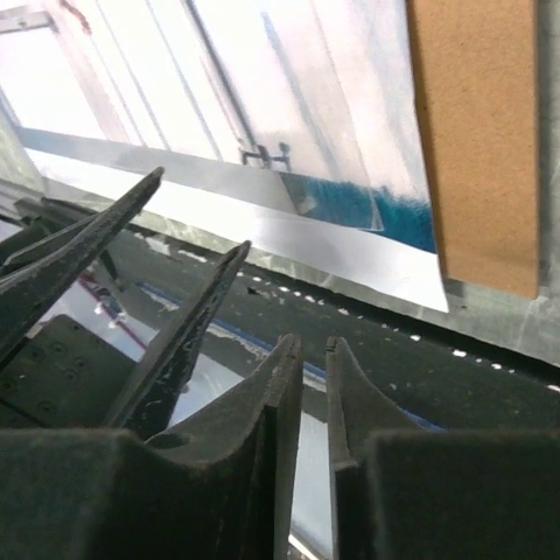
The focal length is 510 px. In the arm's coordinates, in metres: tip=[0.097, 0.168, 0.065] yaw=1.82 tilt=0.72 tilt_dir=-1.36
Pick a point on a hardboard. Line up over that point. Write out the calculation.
Hardboard: pixel (474, 35)
Going straight down, the gripper lands at: (415, 248)
Gap right in the image: about 0.005 m
Gap up in the image: about 0.073 m
Image right, in the arm's axes = (cos(yaw), sin(yaw)) = (cos(1.82), sin(1.82)) = (-0.247, 0.969)
Image up, in the arm's axes = (-sin(yaw), cos(yaw)) = (-0.969, -0.247)
Move = gap right * image right + gap up * image up = 0.005 * (-0.247, 0.969) + 0.073 * (-0.969, -0.247) = (-0.072, -0.013) m
Goal = tip + move = (0.097, 0.168) + (-0.072, -0.013) = (0.025, 0.155) m
Distance to move = sqrt((-0.072)^2 + (-0.013)^2) = 0.073 m
Lined up before moving (within 0.02 m)? 0.073 >= 0.02, so no
